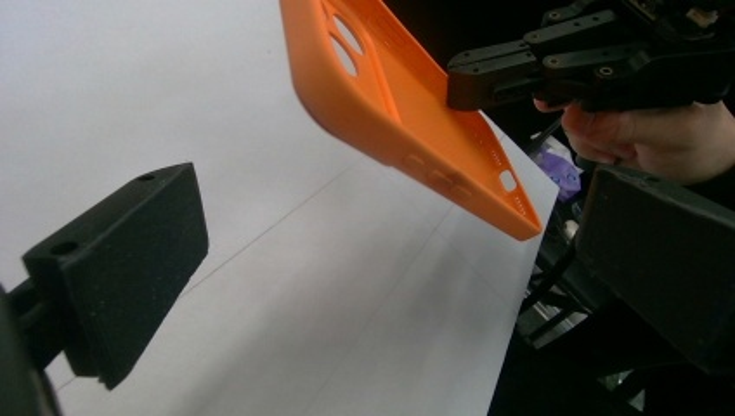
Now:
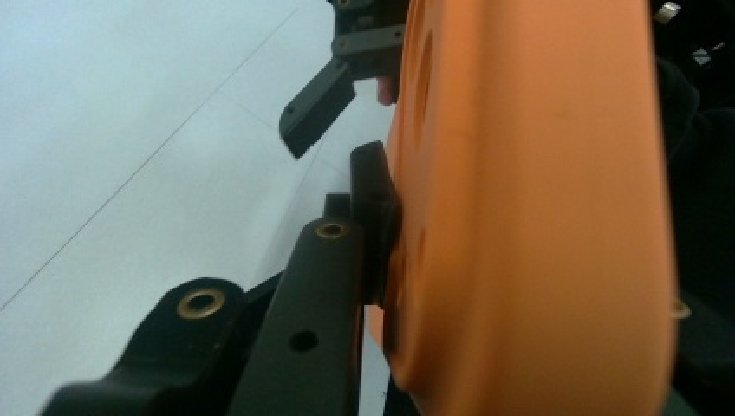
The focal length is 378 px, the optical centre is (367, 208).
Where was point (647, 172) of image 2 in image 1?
out of view
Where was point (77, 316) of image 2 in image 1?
[229, 314]
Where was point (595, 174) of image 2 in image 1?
out of view
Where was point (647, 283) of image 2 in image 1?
out of view
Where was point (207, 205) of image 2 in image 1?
[339, 250]
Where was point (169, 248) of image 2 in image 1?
[304, 279]
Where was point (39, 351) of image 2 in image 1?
[200, 333]
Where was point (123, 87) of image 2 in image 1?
[300, 140]
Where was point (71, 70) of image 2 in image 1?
[269, 121]
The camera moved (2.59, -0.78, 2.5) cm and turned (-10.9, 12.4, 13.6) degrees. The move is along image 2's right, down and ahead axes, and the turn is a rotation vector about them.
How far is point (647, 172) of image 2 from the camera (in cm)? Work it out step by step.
Same point in image 1: out of view, so can't triangulate
Depth ≈ 4.9 cm
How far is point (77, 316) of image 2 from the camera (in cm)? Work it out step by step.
Same point in image 1: (229, 314)
Lens distortion: small
Without the rotation = (229, 314) rotated by (10.9, -12.4, -13.6) degrees = (160, 287)
Shift in x = 160 - 77 = 83 px
Pixels from centre = 160 - 367 = -207 px
Depth = (focal length * move right - pixels from centre * move ahead) / shift = (378 * 2.59 - (-207) * 2.5) / 83 = (979.02 - (-517.5)) / 83 = 1496.52 / 83 = 18.0 cm
